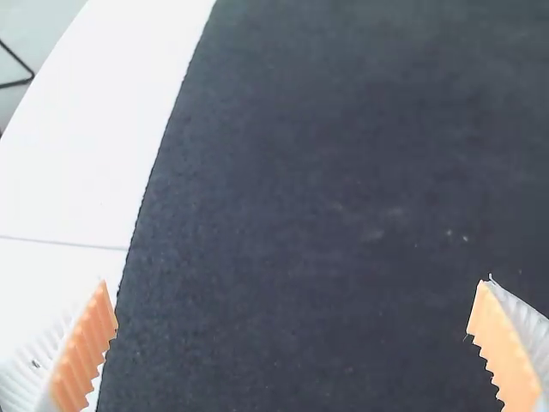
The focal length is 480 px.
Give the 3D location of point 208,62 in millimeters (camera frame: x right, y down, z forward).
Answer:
(-107, -186, 546)

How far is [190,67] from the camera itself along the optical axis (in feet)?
1.780

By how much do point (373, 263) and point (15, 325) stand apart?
35.1 cm

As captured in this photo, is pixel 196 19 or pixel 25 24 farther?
pixel 25 24

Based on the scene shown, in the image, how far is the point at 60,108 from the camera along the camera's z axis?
0.533 metres

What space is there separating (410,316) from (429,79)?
0.969 feet

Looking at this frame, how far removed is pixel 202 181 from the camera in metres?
0.444

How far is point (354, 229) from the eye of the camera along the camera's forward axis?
1.357 feet

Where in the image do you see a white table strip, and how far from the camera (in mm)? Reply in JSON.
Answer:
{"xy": [78, 145], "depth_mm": 495}

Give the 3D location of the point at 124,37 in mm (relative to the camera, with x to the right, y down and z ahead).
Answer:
(-250, -259, 607)

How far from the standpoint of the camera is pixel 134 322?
36.7cm

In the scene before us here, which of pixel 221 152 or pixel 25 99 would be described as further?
pixel 25 99

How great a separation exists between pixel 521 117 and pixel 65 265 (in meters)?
0.527

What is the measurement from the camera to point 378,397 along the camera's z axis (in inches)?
13.11

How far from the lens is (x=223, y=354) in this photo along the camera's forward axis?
35.4 cm

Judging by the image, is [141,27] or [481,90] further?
[141,27]

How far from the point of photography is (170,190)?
43.9cm

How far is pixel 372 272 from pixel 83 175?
0.320 metres
